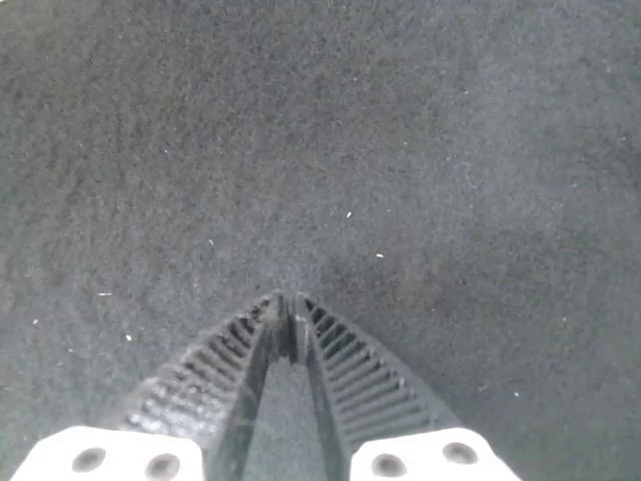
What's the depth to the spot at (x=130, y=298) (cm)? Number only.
15.2
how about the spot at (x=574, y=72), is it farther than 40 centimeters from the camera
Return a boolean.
false
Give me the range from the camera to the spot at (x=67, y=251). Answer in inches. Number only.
6.1
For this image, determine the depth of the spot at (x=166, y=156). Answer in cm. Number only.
15.6
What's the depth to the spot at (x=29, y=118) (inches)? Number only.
6.3
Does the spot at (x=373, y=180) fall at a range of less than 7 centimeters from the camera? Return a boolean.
false
